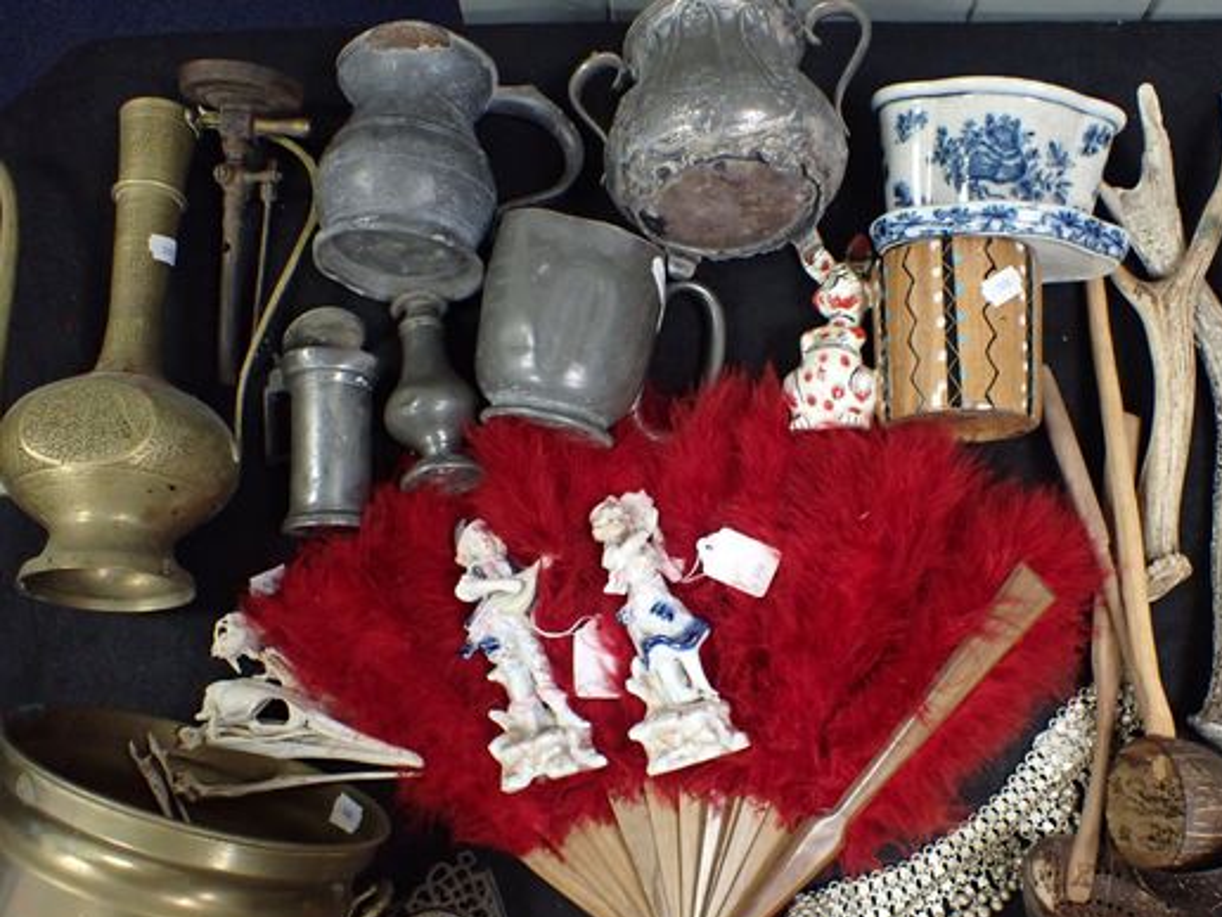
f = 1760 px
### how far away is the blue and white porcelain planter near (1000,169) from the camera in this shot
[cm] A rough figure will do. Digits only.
99

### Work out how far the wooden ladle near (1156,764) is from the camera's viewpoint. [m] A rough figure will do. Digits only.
0.97

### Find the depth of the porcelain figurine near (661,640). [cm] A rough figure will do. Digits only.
97

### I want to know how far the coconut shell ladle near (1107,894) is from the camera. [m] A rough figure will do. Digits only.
1.03

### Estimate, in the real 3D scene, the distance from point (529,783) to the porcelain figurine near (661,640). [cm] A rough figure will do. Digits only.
11

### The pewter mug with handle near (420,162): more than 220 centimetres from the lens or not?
no

